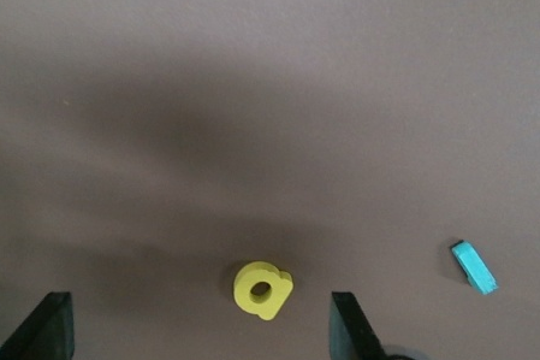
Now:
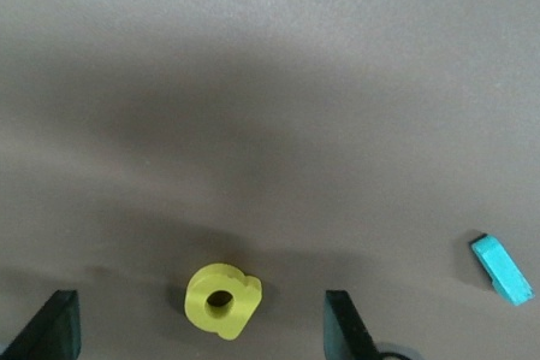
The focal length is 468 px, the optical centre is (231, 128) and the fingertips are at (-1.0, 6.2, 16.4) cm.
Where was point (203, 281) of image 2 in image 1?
[248, 274]
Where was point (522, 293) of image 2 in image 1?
[489, 285]
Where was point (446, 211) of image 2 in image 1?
[430, 220]
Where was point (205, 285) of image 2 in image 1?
[249, 278]
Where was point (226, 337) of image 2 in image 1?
[265, 318]
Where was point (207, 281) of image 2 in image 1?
[252, 275]
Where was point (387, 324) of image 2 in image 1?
[385, 308]
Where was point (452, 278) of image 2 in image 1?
[436, 274]
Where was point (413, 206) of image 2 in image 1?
[405, 217]
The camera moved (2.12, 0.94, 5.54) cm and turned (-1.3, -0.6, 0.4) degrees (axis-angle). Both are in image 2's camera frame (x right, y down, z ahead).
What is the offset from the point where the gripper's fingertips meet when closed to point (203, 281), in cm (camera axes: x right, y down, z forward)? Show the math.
Match in image 1: (248, 274)
Lens distortion: small
With the camera's turn undone = (248, 274) rotated by (1.3, 0.6, -0.4) degrees = (254, 262)
Disparity in x = 254 - 203 = 51 px
Pixels from centre = 254 - 231 = 23 px
Depth = (focal length * move right - pixels from centre * move ahead) / disparity = (468 * 2.12 - 23 * 5.54) / 51 = (992.16 - 127.42) / 51 = 864.74 / 51 = 17.0 cm
Right of the camera = (x - centre x) * depth / focal length = (203 - 231) * 17.0 / 468 = -1.0 cm
Down from the camera = (y - centre y) * depth / focal length = (281 - 128) * 17.0 / 468 = 5.6 cm
From the fingertips = (right, down, depth) - fingertips = (-1.0, 5.6, 17.0) - (-1.0, 6.2, 16.4) = (0.0, -0.6, 0.6) cm
If I closed now, would that point be between the fingertips? maybe
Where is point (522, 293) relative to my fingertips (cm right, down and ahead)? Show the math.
Match in image 1: (489, 285)
Lens distortion: small
With the camera's turn undone = (489, 285) rotated by (1.3, 0.6, -0.4) degrees = (495, 272)
Disparity in x = 495 - 522 = -27 px
Pixels from centre = 495 - 231 = 264 px
Depth = (focal length * move right - pixels from centre * move ahead) / disparity = (468 * 2.12 - 264 * 5.54) / (-27) = (992.16 - 1462.56) / (-27) = -470.4 / (-27) = 17.4 cm
Right of the camera ~ 11.0 cm
Down from the camera ~ 6.2 cm
From the fingertips = (right, down, depth) - fingertips = (11.0, 6.2, 17.4) - (-1.0, 6.2, 16.4) = (12.0, 0.0, 1.0) cm
If I closed now, would that point be between the fingertips? no
